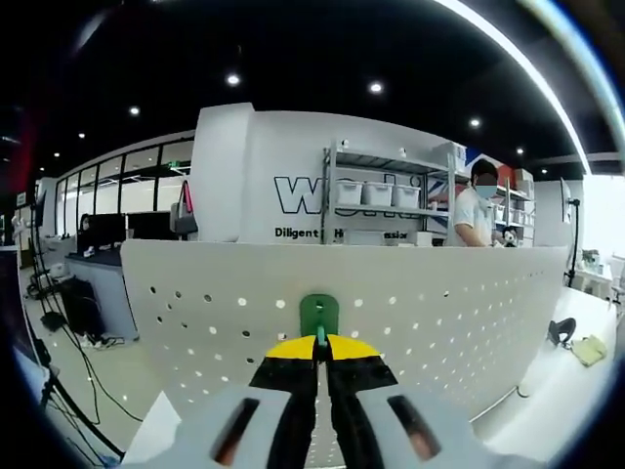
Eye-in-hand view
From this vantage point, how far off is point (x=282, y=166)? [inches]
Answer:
96.8 inches
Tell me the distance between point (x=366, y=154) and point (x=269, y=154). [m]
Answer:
1.225 metres
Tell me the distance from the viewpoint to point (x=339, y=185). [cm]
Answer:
199.5 centimetres
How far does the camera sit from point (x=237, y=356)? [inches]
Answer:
5.1 inches
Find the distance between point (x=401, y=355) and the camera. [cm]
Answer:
14.4 centimetres
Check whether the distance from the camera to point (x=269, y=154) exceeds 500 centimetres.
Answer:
no
